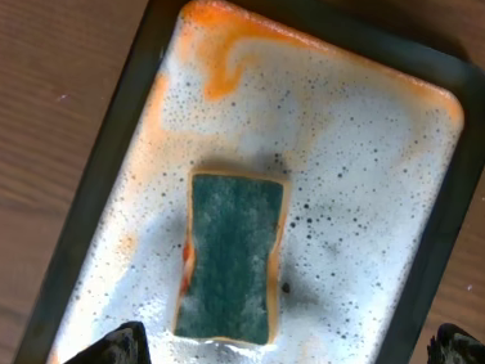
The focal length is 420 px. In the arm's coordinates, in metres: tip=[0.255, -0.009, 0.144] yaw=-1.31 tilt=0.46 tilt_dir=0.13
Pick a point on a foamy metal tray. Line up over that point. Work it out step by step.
Foamy metal tray: pixel (376, 170)
Spot straight below the gripper: (271, 262)
Gap right in the image ≈ 0.062 m
Gap up in the image ≈ 0.050 m
Image right, in the arm's axes = (cos(yaw), sin(yaw)) = (cos(-1.31), sin(-1.31)) = (0.258, -0.966)
Image up, in the arm's axes = (-sin(yaw), cos(yaw)) = (0.966, 0.258)
Move = gap right · image right + gap up · image up = 0.062 · (0.258, -0.966) + 0.050 · (0.966, 0.258) = (0.064, -0.047) m
New position = tip + move = (0.255, -0.009) + (0.064, -0.047) = (0.319, -0.056) m
Length of the move = √(0.064² + (-0.047)²) = 0.079 m
Already lined up (within 0.02 m)? 0.079 ≥ 0.02, so no
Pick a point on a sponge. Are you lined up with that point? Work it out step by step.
Sponge: pixel (232, 255)
Spot straight below the gripper: (271, 262)
Gap right in the image ≈ -0.021 m
Gap up in the image ≈ 0.003 m
Image right, in the arm's axes = (cos(yaw), sin(yaw)) = (cos(-1.31), sin(-1.31)) = (0.258, -0.966)
Image up, in the arm's axes = (-sin(yaw), cos(yaw)) = (0.966, 0.258)
Move = gap right · image right + gap up · image up = -0.021 · (0.258, -0.966) + 0.003 · (0.966, 0.258) = (-0.003, 0.021) m
New position = tip + move = (0.255, -0.009) + (-0.003, 0.021) = (0.252, 0.012) m
Length of the move = √((-0.003)² + 0.021²) = 0.021 m
Lined up (within 0.02 m)? 0.021 ≥ 0.02, so no
